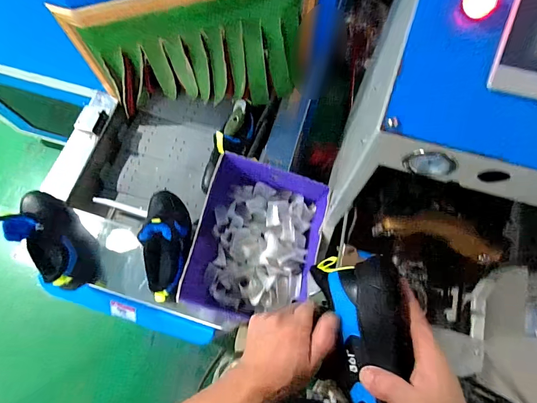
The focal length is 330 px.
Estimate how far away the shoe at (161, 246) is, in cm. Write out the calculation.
Edge pixels: (183, 203), (155, 301)
True size across the line of sight ≈ 22.4 cm
Size in pixels = √((183 - 155)² + (301 - 203)²) = 102 px
Distance = focal length × true size / size in pixels = 330 × 22.4 / 102 = 72.5 cm
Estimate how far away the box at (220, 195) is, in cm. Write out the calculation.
Edge pixels: (262, 162), (218, 309)
True size across the line of sight ≈ 34.0 cm
Size in pixels = √((262 - 218)² + (309 - 162)²) = 153 px
Distance = focal length × true size / size in pixels = 330 × 34.0 / 153 = 73.3 cm
